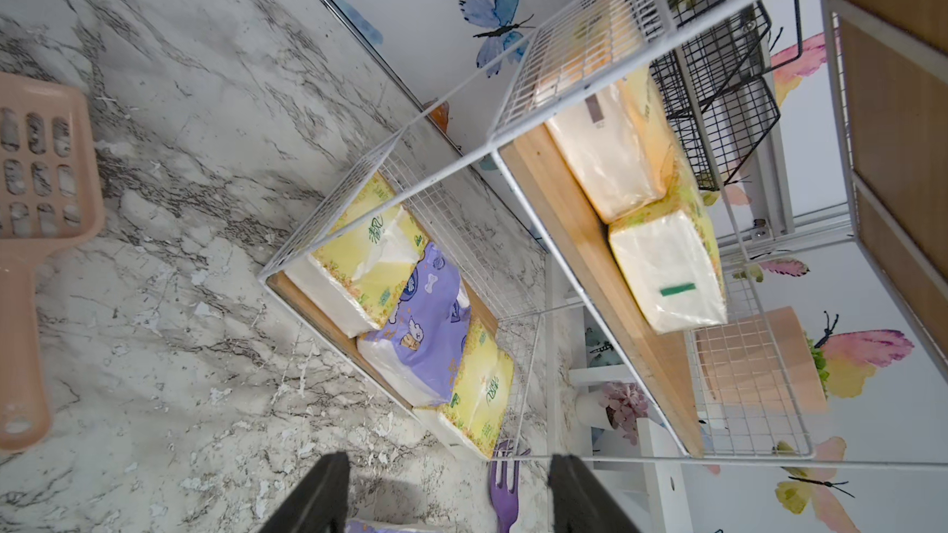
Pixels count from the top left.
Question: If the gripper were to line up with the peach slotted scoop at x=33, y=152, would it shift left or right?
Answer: left

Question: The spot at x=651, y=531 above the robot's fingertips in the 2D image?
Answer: no

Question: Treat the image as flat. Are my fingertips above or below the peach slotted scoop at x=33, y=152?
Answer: below

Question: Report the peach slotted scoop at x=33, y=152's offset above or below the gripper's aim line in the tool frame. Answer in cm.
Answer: up by 4.7

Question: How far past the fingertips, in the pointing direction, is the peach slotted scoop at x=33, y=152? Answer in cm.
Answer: 16.1

